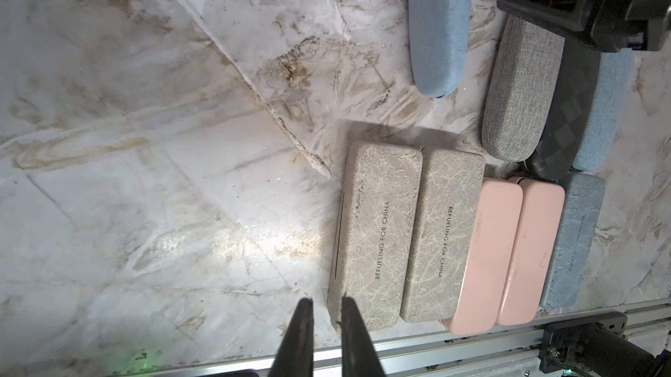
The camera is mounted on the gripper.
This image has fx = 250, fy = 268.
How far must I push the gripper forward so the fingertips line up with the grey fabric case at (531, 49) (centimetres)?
20.3 centimetres
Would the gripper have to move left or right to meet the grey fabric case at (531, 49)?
right
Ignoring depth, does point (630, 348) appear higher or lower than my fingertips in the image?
lower
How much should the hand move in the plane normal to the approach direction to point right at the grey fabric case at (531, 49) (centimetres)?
19.5 centimetres to the right, then 7.2 centimetres up
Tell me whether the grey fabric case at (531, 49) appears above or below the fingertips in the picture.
above
